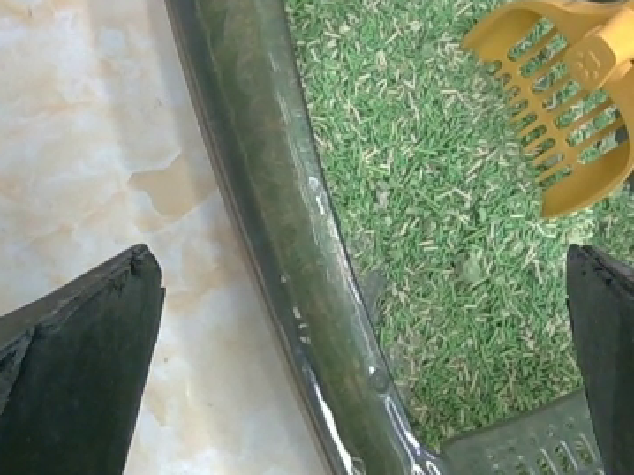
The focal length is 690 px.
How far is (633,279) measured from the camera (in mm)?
120

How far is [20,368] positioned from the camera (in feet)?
0.30

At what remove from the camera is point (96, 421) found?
0.390ft

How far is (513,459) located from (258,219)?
14.1 centimetres

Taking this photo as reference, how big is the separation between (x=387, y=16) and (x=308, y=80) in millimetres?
59

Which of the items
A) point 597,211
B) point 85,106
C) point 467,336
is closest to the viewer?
point 85,106

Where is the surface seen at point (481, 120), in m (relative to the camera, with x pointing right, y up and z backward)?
(0.088, 0.062, -0.360)

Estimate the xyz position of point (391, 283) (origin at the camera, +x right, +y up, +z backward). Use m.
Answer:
(0.038, -0.023, -0.355)

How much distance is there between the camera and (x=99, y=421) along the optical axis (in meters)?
0.12

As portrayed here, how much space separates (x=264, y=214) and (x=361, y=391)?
0.08m

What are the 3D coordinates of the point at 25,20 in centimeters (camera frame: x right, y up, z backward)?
(-14.1, 10.6, -33.5)

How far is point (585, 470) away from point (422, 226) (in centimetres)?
13.5

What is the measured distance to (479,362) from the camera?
360mm

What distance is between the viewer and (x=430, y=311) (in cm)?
35.8

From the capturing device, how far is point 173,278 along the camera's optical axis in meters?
0.33

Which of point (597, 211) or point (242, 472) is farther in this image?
point (597, 211)

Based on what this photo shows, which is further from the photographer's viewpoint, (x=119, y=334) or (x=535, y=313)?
(x=535, y=313)

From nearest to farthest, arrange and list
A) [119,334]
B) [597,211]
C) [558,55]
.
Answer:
[119,334]
[558,55]
[597,211]

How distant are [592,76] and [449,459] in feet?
0.54

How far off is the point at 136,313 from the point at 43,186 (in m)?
0.21

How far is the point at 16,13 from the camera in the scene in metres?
0.33

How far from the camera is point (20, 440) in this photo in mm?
94

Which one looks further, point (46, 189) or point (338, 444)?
point (46, 189)
